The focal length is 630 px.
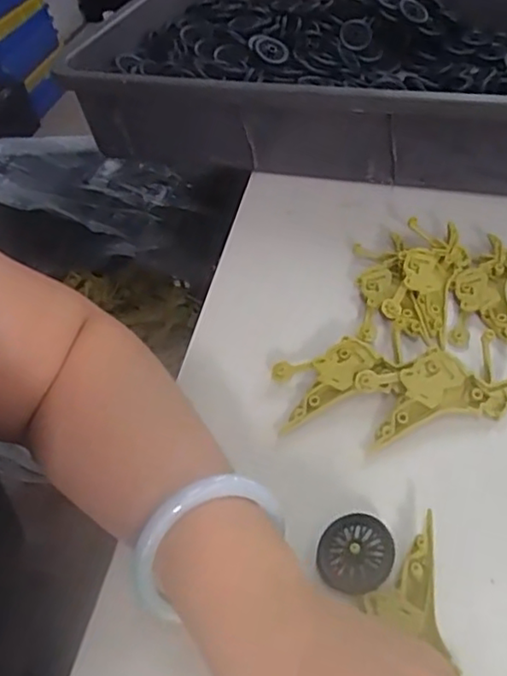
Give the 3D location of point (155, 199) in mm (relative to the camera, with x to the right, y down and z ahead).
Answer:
(-127, -182, 817)

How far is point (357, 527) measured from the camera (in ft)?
1.107

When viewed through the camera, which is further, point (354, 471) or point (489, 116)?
point (489, 116)

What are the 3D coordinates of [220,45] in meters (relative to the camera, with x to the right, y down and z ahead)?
(-0.036, -0.303, 0.621)

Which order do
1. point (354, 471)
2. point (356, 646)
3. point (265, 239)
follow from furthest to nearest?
1. point (265, 239)
2. point (354, 471)
3. point (356, 646)

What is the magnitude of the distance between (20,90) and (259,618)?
2237 millimetres

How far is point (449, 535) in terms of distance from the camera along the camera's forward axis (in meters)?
0.333

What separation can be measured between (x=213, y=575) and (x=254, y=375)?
0.543ft

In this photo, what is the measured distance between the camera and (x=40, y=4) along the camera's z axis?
2.091 m

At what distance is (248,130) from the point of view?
51.6cm

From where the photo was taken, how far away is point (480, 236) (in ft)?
1.547

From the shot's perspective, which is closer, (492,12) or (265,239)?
(265,239)

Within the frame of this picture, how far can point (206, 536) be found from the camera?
27.7cm

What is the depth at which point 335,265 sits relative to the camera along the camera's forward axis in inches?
18.68

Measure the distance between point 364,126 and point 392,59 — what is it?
0.216 m

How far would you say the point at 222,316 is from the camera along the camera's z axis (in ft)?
1.473

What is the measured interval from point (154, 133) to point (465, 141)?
0.277 meters

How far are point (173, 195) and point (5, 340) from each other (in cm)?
53.4

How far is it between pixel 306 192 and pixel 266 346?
0.557ft

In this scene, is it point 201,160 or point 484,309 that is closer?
point 484,309

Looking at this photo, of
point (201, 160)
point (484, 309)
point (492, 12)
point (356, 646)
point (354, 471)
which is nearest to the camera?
point (356, 646)

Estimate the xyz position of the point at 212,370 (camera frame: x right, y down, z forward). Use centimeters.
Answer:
(-2.6, 1.9, 42.3)

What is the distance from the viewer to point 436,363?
14.86 inches
